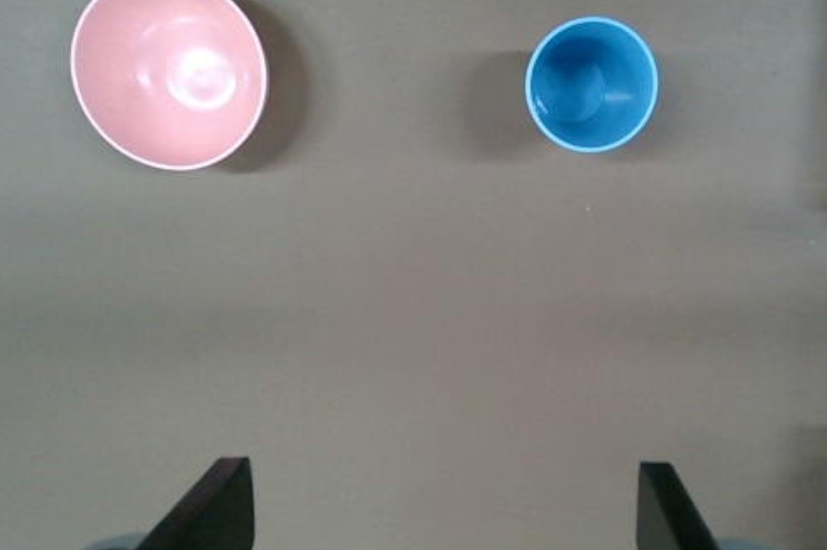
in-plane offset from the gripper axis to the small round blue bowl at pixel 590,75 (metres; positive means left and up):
(-0.089, 0.146)
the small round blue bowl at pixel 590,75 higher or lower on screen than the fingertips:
higher
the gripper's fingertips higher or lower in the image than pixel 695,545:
higher
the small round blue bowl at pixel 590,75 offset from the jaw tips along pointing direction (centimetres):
37.1
